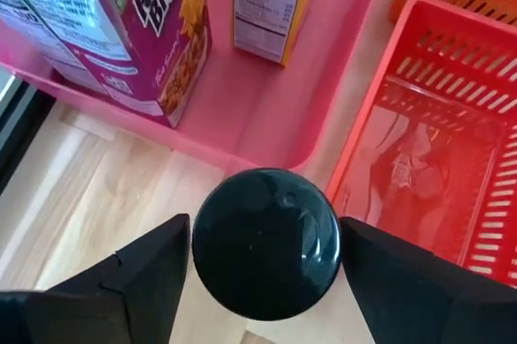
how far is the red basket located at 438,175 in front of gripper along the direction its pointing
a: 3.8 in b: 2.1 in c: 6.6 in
a

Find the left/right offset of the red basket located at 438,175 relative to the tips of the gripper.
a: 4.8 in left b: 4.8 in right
b

